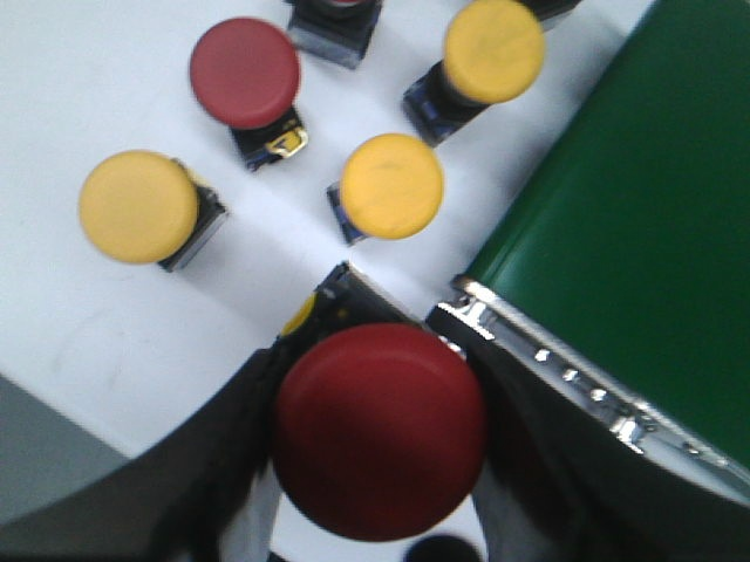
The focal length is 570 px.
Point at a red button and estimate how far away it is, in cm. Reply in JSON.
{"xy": [243, 61], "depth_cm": 19.9}
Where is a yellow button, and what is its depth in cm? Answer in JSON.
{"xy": [138, 198], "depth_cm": 19.5}
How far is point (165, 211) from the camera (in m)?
0.20
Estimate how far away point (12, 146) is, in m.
0.26
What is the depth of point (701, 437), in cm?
22.4
